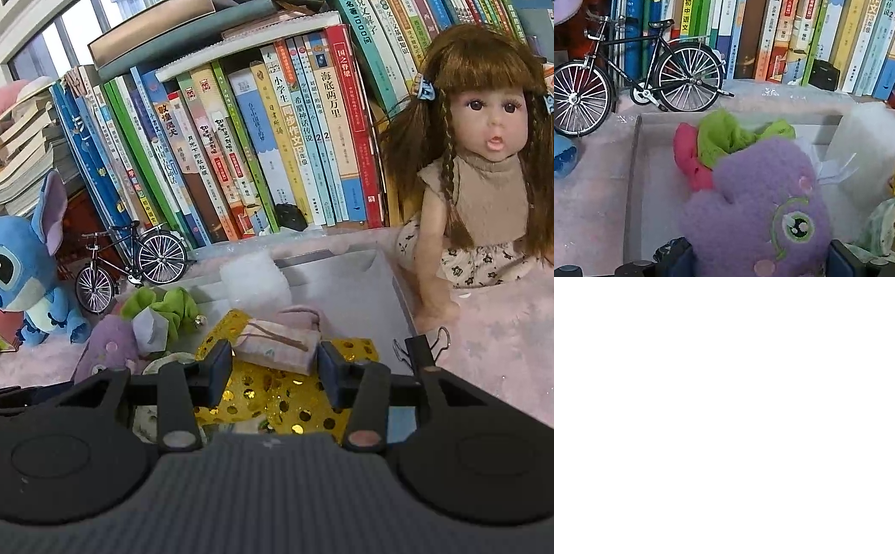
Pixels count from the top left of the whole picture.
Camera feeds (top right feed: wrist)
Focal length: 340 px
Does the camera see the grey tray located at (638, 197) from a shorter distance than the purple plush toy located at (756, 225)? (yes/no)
No.

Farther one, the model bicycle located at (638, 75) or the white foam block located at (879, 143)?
The model bicycle.

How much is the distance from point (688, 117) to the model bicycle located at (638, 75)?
3.1 inches.

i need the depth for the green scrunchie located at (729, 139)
8.8 inches.

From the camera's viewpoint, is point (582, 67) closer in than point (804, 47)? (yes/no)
Yes.

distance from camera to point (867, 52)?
14.8 inches.

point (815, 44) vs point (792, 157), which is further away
Point (815, 44).

